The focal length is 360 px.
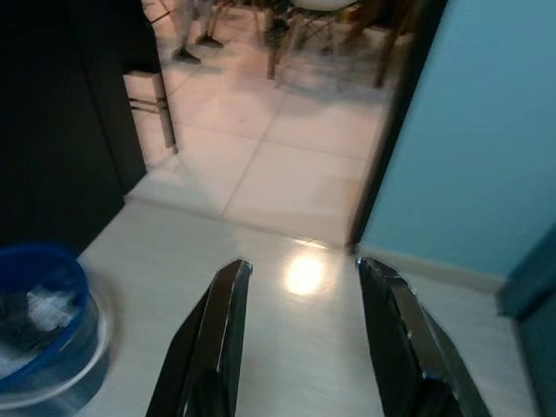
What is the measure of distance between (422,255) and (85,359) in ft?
2.79

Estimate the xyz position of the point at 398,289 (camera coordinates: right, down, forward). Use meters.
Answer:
(0.029, 0.020, 0.088)

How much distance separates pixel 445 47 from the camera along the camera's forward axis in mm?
623

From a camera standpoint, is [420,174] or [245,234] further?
[245,234]

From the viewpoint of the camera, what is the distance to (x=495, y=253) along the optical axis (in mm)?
936

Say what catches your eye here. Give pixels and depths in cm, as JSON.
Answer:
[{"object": "bucket", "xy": [39, 322], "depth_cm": 72.0}]

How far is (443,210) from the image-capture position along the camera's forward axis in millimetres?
881

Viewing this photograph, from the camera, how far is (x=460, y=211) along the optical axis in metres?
0.87

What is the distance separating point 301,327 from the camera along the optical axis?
922 mm

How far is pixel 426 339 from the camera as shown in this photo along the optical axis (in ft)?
0.24

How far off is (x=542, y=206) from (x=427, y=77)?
1.395 ft

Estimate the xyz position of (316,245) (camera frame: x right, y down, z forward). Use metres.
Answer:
(0.111, 0.119, 1.117)

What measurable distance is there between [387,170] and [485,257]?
0.38 metres

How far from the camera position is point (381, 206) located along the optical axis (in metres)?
0.92

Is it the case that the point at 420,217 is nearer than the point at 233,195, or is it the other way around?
the point at 420,217

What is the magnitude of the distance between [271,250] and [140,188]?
0.53 m

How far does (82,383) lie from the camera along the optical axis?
70.7cm

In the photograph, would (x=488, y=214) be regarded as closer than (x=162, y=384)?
No
